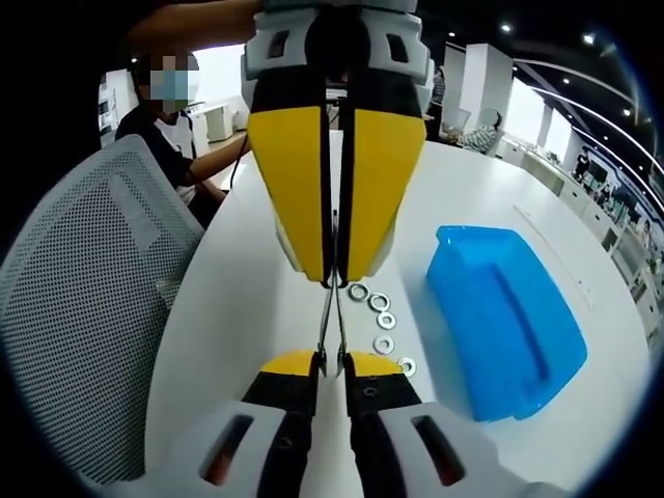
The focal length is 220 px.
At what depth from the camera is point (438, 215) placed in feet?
0.95

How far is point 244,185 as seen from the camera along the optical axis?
32.9 cm

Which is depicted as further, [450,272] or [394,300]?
[394,300]

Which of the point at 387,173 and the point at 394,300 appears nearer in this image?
the point at 387,173

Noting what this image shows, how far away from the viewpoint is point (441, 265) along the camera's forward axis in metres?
0.17

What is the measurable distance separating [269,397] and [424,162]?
21.73 inches

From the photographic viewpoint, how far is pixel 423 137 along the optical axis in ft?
0.17

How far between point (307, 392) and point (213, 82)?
4.83 m

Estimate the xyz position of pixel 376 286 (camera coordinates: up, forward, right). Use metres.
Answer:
(-0.030, 0.192, 0.038)

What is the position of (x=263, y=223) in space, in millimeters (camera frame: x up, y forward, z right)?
(36, 252, -84)

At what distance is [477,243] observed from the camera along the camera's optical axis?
188 millimetres

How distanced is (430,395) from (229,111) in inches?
177.83

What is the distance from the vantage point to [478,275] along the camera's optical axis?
0.20 metres

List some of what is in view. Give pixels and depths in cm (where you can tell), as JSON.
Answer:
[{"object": "washers", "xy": [385, 321], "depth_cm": 16.6}, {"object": "tweezers", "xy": [323, 333]}, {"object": "table", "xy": [249, 322], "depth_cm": 15.8}, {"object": "container", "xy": [508, 311], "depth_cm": 16.6}]

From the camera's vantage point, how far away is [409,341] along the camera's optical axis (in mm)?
153

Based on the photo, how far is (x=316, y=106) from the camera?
0.162 feet

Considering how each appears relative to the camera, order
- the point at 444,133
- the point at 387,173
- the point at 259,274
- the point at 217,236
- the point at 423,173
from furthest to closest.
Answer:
the point at 444,133, the point at 423,173, the point at 217,236, the point at 259,274, the point at 387,173

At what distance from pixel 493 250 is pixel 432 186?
8.22 inches
